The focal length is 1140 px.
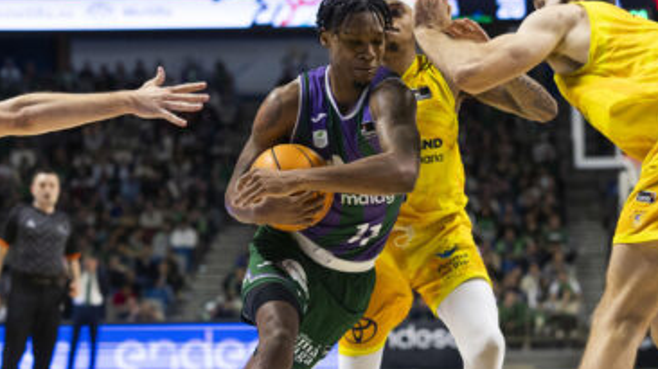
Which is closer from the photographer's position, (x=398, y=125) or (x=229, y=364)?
(x=398, y=125)

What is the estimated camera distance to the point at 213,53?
2671cm

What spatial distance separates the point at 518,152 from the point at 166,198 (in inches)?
292

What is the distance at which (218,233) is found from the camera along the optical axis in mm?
22613

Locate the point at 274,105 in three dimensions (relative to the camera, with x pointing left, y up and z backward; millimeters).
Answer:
(196, 282, -4071)

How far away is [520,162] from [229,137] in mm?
6142

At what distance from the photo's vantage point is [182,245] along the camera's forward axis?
21354 mm

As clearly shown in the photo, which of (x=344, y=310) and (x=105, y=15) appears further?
(x=105, y=15)

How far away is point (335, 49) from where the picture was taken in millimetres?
3998

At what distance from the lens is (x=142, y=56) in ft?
88.1

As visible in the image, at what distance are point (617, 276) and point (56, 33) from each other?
76.9 ft

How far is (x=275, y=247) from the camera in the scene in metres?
4.04

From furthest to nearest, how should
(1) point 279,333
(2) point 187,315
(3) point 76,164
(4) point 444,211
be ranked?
1. (3) point 76,164
2. (2) point 187,315
3. (4) point 444,211
4. (1) point 279,333

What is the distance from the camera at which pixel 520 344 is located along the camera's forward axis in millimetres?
16758

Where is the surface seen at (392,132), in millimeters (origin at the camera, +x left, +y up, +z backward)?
(-217, 178, -3925)

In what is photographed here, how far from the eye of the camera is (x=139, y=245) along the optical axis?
20731 mm

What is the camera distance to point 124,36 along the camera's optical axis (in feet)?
82.7

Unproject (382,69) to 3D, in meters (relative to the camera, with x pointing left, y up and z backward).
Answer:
(-0.19, 0.42, -4.16)

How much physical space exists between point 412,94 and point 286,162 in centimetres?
53

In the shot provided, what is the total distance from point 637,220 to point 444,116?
143 centimetres

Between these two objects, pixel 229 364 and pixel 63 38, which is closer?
pixel 229 364

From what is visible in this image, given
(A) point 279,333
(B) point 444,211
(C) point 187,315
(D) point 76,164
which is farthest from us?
(D) point 76,164

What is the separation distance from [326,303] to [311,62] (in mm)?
22199
